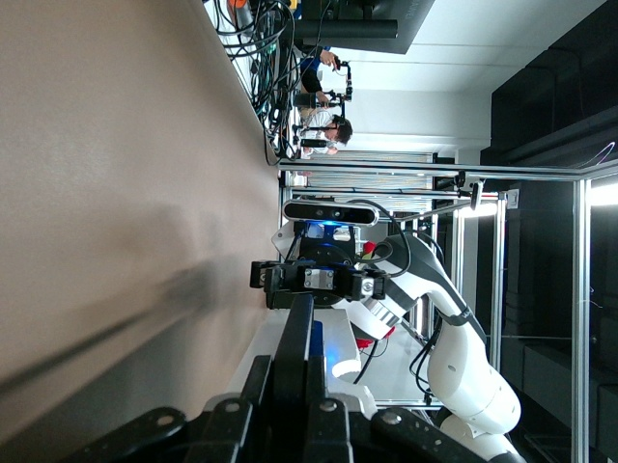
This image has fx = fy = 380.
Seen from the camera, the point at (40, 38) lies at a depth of 20.3cm.
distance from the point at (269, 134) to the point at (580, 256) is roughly 122.7cm
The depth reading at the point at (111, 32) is 27.1cm.
